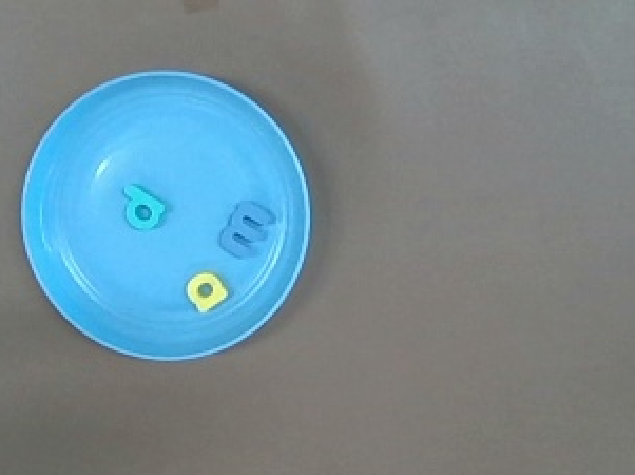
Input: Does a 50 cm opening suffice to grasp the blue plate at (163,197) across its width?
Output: Yep
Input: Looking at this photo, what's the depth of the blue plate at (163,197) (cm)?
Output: Around 57.3 cm
